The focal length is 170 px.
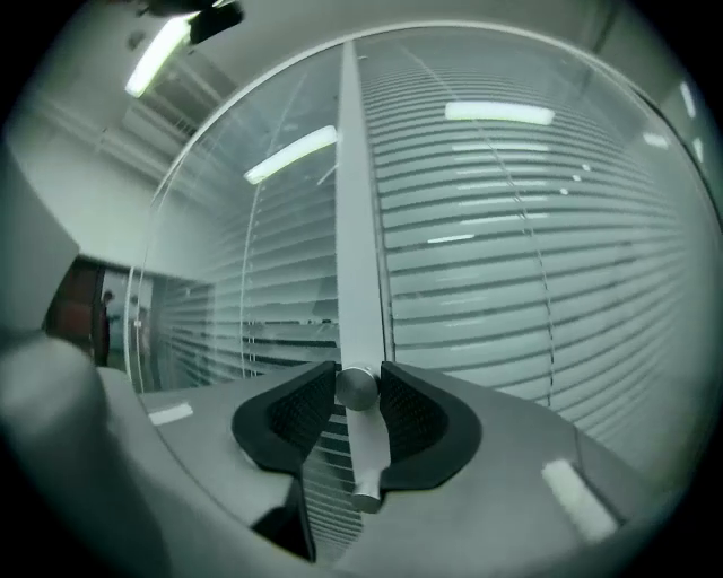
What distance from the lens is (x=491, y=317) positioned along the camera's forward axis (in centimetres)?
11.2

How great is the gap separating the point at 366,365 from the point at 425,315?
60mm

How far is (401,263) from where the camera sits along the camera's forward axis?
0.14m

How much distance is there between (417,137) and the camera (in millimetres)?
155

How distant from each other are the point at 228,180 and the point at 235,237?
19.5cm

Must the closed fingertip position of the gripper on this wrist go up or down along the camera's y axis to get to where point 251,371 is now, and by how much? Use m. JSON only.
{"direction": "down", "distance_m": 0.056}

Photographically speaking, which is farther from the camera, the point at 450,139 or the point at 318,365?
the point at 450,139

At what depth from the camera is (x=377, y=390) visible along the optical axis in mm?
112

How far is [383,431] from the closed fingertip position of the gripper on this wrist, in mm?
64

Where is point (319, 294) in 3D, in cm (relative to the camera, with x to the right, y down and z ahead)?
(-4.1, 0.8, 16.1)

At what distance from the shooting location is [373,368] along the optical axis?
0.12 metres

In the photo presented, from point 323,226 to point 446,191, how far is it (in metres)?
0.13

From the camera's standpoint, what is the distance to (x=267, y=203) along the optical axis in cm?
21.5

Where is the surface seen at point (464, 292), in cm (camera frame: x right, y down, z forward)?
(8.1, 0.6, 12.2)

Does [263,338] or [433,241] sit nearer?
[433,241]

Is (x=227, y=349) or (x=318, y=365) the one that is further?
(x=227, y=349)

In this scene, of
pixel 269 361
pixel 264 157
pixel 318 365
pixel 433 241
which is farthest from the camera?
pixel 264 157

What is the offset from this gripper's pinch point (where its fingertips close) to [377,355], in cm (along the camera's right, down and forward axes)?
(1.9, -0.1, 1.5)

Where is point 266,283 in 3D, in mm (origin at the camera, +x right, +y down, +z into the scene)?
(-115, -2, 189)

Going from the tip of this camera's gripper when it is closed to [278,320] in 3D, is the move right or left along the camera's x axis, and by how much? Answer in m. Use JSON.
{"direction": "left", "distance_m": 0.084}

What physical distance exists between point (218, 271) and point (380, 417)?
1.011 ft

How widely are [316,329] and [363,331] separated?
6.2 cm

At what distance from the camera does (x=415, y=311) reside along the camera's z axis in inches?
5.20

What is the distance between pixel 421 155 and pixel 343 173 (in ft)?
0.29

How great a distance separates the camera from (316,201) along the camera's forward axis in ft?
0.60

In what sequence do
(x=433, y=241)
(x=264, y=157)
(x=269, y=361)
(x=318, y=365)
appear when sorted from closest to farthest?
1. (x=318, y=365)
2. (x=433, y=241)
3. (x=269, y=361)
4. (x=264, y=157)

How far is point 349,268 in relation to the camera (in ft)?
0.41
